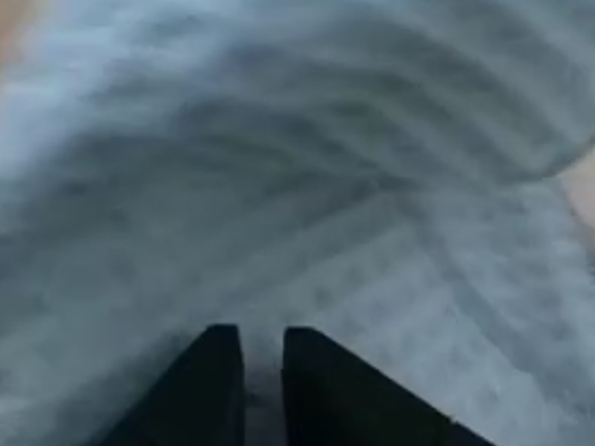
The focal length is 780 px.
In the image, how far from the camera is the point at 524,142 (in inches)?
4.96

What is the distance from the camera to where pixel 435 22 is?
4.11 inches

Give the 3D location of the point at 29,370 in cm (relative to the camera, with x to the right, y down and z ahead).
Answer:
(-3.4, 1.9, 9.5)

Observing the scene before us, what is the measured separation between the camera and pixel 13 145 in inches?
3.69

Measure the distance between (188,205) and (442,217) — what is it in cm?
4.7

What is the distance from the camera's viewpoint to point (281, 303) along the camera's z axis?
11.5 cm

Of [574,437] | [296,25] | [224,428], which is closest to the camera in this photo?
[224,428]

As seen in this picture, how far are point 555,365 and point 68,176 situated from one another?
3.72 inches

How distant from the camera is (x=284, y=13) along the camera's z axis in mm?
96

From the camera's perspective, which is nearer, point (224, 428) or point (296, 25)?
point (224, 428)

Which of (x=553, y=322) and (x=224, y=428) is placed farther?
(x=553, y=322)

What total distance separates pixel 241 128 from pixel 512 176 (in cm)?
5.1

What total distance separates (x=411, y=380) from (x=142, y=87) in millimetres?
64

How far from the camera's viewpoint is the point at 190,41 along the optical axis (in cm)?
9.4

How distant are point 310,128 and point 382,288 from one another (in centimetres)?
3.1

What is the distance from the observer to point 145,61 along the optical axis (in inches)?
3.69

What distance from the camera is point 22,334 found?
0.312 feet

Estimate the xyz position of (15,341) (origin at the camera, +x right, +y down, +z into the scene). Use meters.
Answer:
(-0.036, 0.015, 0.095)

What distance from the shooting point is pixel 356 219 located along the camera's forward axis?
4.82 inches

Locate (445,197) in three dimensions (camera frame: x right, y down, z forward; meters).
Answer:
(0.023, -0.004, 0.131)

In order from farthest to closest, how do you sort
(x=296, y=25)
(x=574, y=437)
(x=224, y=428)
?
(x=574, y=437)
(x=296, y=25)
(x=224, y=428)

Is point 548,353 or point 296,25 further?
point 548,353

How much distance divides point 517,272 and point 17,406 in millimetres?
89
